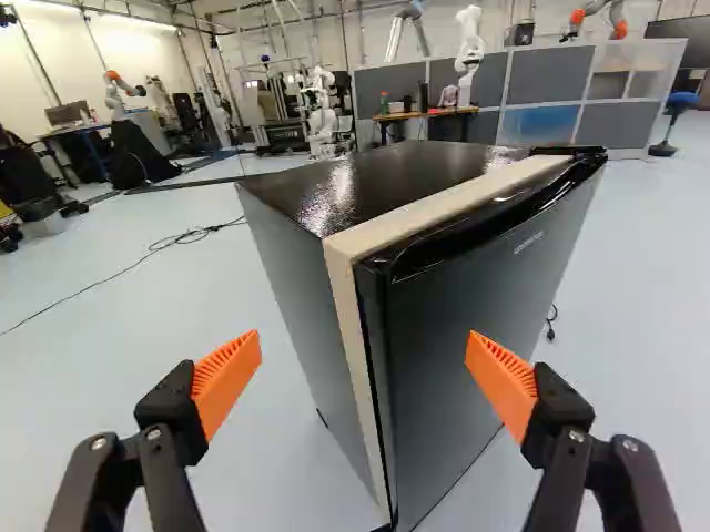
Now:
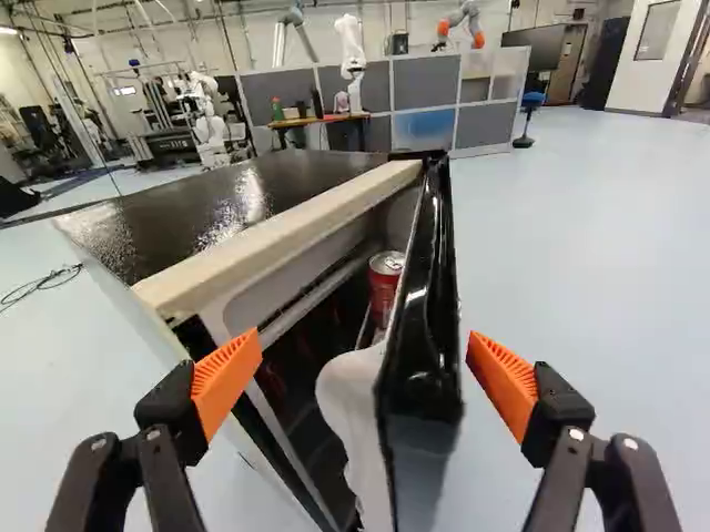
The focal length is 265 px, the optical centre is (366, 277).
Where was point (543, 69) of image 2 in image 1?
[698, 66]
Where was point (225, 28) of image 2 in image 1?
[344, 24]
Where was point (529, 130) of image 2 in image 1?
[673, 136]
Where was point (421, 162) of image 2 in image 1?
[570, 159]
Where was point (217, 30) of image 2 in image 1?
[336, 27]
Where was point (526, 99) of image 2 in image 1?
[673, 99]
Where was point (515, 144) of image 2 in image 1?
[651, 151]
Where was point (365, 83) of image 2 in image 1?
[478, 76]
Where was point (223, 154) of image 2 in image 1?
[330, 144]
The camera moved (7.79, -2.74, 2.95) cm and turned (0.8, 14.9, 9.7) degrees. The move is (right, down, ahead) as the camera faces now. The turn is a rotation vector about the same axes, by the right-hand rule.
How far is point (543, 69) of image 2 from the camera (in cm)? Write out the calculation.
Match in image 1: (698, 66)
Lens distortion: too large to triangulate
Depth by eye ≈ 602.6 cm
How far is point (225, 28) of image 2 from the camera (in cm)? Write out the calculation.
Match in image 1: (344, 24)
Lens distortion: too large to triangulate
Depth by eye ≈ 527.1 cm
